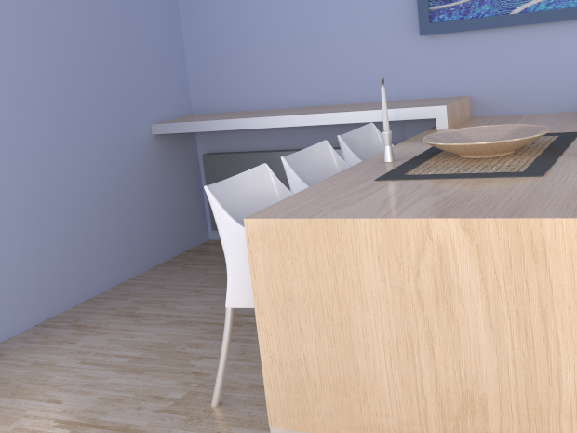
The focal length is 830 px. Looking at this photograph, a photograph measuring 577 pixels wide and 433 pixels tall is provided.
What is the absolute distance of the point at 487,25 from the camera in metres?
4.31

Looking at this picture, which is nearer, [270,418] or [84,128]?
[270,418]

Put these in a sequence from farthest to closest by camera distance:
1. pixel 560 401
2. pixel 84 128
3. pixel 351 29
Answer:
1. pixel 351 29
2. pixel 84 128
3. pixel 560 401

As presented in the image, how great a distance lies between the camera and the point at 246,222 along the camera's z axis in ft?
8.44

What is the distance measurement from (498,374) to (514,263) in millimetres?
329

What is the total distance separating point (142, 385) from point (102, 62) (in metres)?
2.06

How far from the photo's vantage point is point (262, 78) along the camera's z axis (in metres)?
5.06

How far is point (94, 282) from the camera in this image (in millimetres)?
4514

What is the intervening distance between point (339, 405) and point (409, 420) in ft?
0.74

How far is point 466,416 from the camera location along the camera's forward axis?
94.1 inches

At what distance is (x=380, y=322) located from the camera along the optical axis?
244 cm

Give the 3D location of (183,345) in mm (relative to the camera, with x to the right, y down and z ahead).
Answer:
(-452, 558, 3607)

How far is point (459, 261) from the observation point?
90.1 inches

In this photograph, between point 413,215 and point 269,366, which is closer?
point 413,215

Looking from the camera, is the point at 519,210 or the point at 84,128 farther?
the point at 84,128

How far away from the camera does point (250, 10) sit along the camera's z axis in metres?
4.99

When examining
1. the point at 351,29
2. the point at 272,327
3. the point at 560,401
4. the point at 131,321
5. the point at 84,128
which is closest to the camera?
the point at 560,401

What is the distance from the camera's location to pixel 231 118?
15.5 ft

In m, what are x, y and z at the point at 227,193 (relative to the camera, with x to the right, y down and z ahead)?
(-0.22, -0.09, 3.02)

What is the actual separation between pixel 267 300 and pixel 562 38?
249 cm

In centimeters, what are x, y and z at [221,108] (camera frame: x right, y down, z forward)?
(-42, -69, 524)

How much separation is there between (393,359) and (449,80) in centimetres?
246

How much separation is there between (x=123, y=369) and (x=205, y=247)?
1961 mm
